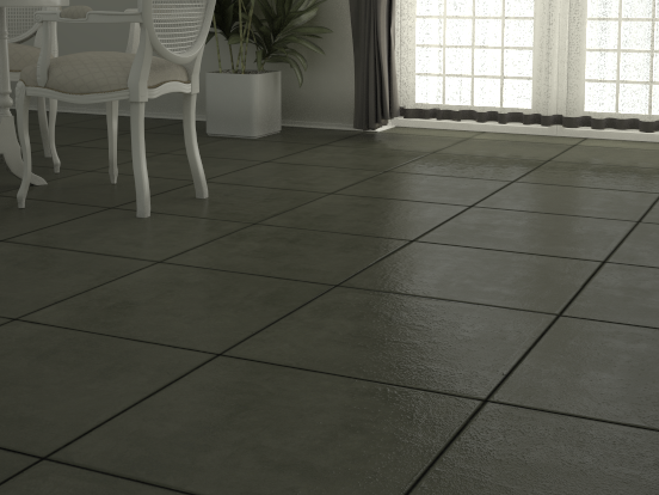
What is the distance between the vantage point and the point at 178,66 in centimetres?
394

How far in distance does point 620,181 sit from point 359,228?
1.47 meters

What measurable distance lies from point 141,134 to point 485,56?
97.0 inches

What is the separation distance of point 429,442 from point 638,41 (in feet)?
12.9

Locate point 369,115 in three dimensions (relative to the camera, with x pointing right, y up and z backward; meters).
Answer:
(0.22, 0.72, -5.69)

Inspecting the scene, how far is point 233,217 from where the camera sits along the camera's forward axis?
380 centimetres

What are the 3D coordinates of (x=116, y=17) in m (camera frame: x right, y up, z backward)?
(-0.74, 0.80, -3.60)

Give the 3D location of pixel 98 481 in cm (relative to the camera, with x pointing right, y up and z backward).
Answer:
(-38, -38, -180)

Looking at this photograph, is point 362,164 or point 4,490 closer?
point 4,490

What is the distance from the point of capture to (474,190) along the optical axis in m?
4.30

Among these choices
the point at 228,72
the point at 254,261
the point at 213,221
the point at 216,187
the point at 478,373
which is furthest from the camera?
the point at 228,72

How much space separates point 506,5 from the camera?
5.49 metres

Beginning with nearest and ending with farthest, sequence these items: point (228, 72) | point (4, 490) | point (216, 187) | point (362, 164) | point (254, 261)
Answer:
point (4, 490)
point (254, 261)
point (216, 187)
point (362, 164)
point (228, 72)

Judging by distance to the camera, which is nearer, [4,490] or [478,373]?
[4,490]

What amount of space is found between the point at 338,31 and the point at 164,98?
1306mm

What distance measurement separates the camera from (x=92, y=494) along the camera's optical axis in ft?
5.77

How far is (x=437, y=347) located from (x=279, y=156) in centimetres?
285

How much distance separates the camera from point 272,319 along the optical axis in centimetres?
264

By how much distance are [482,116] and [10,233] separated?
294 centimetres

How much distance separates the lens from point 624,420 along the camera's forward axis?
2051mm

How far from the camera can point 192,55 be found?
12.7 feet

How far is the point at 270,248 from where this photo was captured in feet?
11.0

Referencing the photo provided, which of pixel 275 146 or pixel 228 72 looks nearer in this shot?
pixel 275 146
